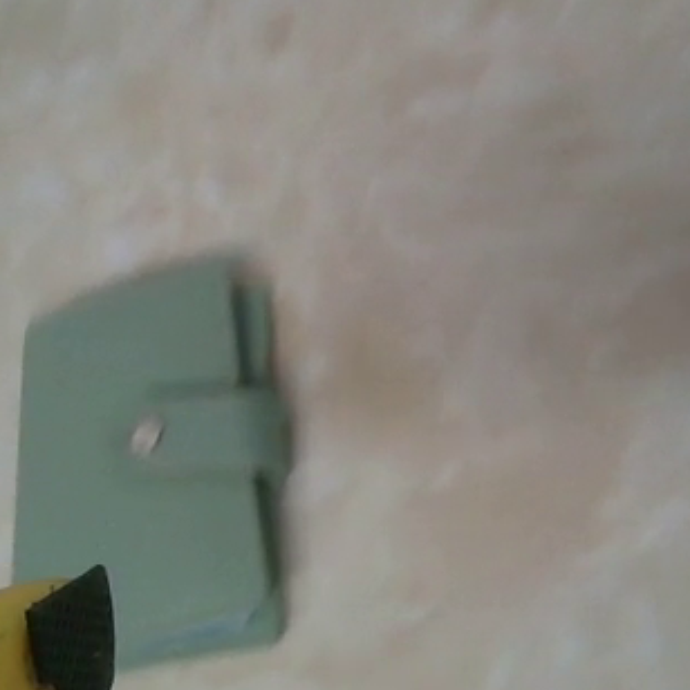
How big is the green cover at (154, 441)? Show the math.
True span ≈ 11.9 cm
Edges: (146, 662), (161, 268)
Apparent span = sqrt((161 - 146)^2 + (662 - 268)^2) = 394 px
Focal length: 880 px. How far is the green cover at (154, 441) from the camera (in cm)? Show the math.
Distance = focal length * true span / apparent span = 880 * 11.9 / 394 = 26.6 cm
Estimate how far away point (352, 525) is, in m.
0.232
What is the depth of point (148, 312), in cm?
28.0
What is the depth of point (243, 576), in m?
0.231
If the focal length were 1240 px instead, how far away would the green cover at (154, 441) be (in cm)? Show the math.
Distance = focal length * true span / apparent span = 1240 * 11.9 / 394 = 37.5 cm
